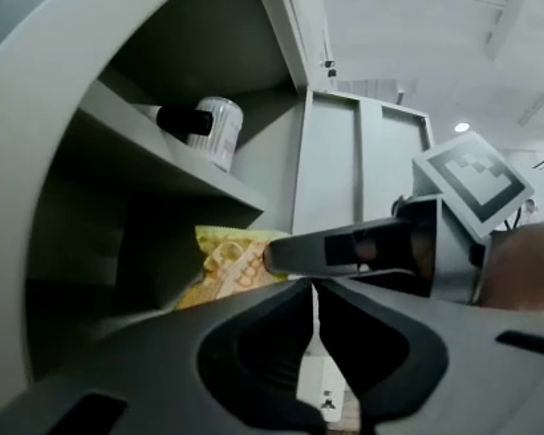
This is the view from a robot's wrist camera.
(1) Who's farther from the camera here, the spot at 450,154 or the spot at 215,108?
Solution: It would be the spot at 215,108.
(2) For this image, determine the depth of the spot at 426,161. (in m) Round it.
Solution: Somewhere near 0.09 metres.
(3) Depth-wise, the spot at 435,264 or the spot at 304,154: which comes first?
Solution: The spot at 435,264.
